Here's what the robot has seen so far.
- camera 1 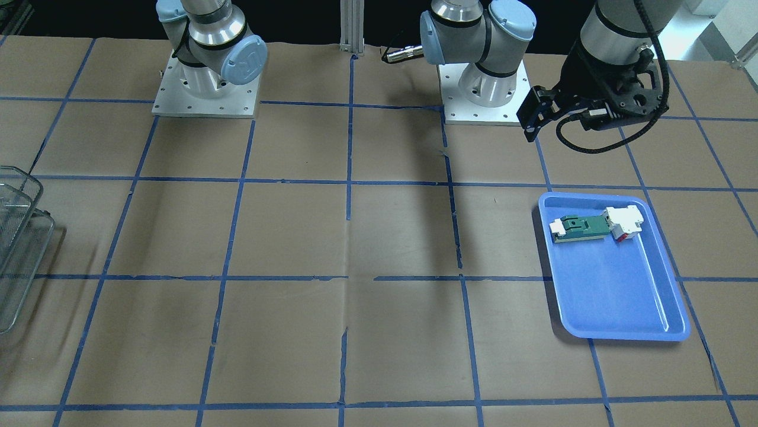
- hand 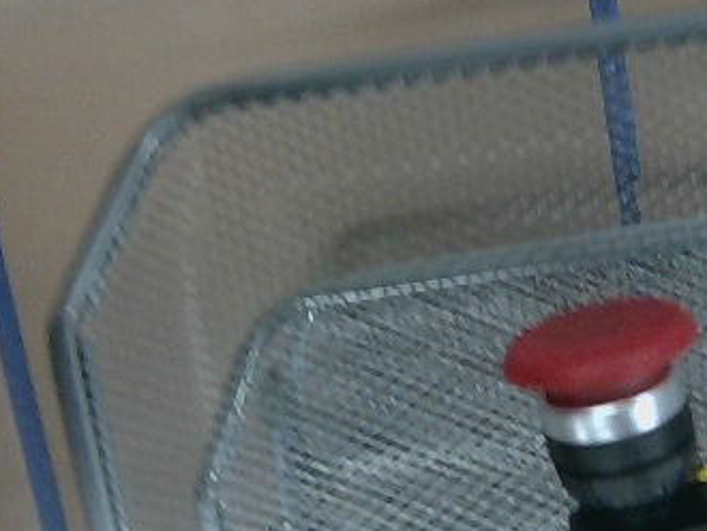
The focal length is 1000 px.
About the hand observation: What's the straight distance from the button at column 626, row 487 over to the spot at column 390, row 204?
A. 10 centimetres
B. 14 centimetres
B.
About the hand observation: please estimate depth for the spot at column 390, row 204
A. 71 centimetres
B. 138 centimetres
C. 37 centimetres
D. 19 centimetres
C.
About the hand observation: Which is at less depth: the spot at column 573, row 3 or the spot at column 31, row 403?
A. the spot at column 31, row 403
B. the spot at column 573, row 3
B.
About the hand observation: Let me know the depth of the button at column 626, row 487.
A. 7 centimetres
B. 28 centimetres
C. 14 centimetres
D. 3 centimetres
B.
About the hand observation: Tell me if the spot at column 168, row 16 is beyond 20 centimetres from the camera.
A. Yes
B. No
A.
